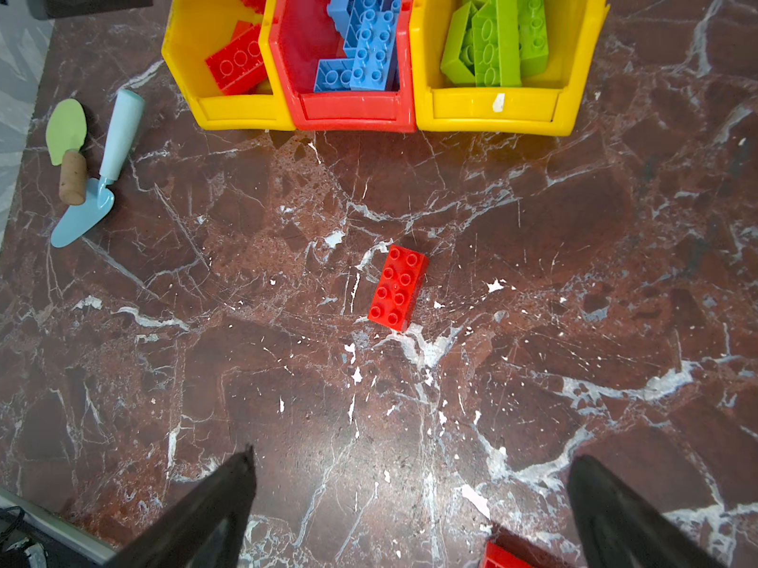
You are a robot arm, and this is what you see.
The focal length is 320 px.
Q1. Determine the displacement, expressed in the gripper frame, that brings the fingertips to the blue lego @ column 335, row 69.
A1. 72 millimeters left / 124 millimeters up / 298 millimeters forward

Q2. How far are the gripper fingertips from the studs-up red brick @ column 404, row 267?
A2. 186 millimeters

